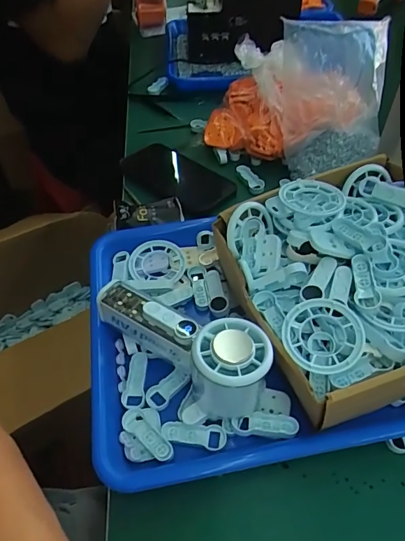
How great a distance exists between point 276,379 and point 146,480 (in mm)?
126

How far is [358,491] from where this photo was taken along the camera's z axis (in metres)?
0.308

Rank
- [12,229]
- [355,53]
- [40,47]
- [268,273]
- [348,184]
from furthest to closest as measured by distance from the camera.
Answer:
[12,229], [40,47], [355,53], [348,184], [268,273]

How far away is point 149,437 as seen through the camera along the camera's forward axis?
0.328 m

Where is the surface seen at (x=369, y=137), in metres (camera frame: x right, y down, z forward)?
(0.204, -0.162, 0.515)

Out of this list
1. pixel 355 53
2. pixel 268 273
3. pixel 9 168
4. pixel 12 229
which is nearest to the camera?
pixel 268 273

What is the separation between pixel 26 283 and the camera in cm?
87.0

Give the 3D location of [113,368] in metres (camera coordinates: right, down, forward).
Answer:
(-0.077, 0.084, 0.363)

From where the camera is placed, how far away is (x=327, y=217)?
0.366m

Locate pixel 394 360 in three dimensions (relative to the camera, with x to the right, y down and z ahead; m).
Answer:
(0.134, 0.063, 0.295)

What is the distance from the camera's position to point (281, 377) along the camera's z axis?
346mm

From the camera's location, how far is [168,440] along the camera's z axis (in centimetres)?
32.5

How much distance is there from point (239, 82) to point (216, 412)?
0.435 m

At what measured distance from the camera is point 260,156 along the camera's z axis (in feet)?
1.719

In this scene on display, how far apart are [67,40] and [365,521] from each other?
2.461 feet

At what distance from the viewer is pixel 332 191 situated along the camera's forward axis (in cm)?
37.8

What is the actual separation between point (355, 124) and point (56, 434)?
1.715 ft

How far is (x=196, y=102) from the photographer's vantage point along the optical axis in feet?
2.118

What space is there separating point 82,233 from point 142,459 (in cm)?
55.9

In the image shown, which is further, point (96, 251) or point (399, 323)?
point (96, 251)

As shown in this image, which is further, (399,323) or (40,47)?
(40,47)

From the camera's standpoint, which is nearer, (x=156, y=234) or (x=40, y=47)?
(x=156, y=234)

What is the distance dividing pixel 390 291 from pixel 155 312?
0.183 metres
